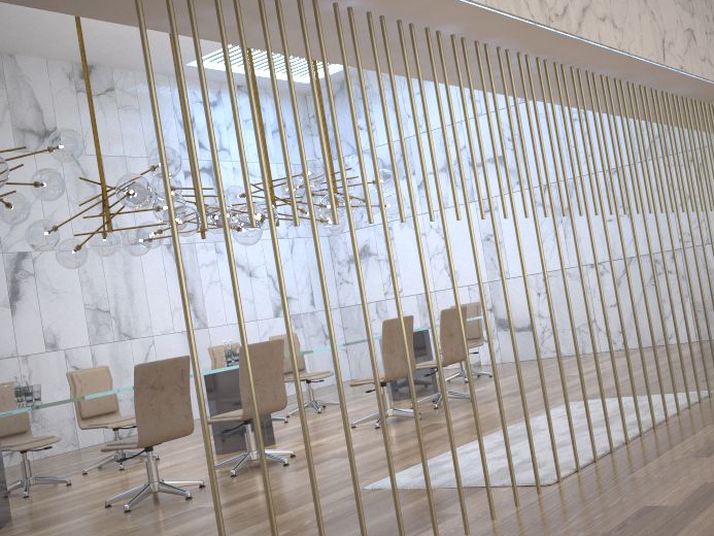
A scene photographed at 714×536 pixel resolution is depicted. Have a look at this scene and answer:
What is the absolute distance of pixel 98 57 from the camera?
12.3m

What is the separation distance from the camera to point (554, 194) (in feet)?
42.9

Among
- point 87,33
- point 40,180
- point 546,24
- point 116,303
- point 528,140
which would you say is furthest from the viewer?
point 528,140

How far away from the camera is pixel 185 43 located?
40.2 feet

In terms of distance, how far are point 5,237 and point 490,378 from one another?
620 centimetres

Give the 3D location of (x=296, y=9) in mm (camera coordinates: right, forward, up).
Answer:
(-276, 4196, 1177)

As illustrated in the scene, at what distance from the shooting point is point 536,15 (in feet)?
16.3

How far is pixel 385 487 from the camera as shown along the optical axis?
561 cm

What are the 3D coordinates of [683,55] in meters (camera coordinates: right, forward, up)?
(2.50, 6.90, 1.63)

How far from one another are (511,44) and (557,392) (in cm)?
458

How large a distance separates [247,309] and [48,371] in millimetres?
3499

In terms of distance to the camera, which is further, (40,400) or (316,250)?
(40,400)

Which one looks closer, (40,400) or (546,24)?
(546,24)

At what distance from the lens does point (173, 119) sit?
13.5 meters

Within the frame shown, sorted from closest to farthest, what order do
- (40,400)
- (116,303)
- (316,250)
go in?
(316,250) → (40,400) → (116,303)

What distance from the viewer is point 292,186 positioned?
362cm

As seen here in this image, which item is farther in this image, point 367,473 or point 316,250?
point 367,473

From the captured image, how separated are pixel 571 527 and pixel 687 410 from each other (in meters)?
2.96

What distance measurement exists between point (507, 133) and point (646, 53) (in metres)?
7.26

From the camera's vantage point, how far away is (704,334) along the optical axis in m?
11.9

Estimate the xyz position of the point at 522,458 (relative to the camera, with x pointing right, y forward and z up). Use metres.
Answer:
(1.04, 5.70, -1.20)

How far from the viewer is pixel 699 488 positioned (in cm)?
429

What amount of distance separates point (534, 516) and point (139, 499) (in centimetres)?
325
